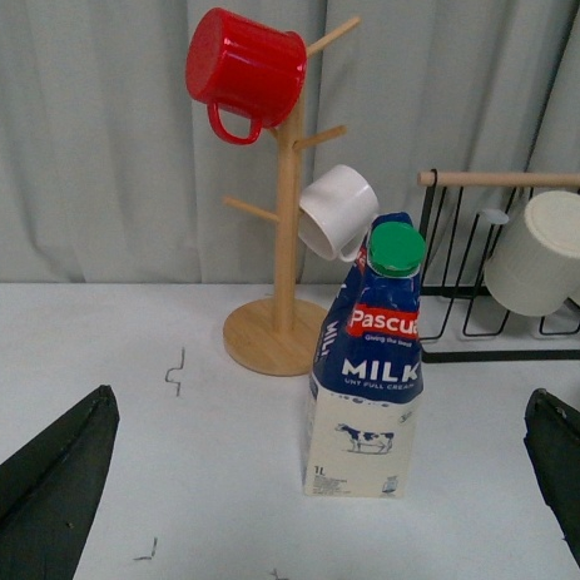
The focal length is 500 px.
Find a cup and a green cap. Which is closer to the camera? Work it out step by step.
Cup: at (246, 67), depth ≈ 34.7 cm
Green cap: at (396, 242), depth ≈ 27.6 cm
Compare the depths: 27.6 < 34.7
Closer to the camera: green cap
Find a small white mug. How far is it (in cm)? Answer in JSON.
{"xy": [555, 242], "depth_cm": 41.3}
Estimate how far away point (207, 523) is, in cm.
35.5
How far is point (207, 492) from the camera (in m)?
0.376
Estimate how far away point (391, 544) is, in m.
0.344
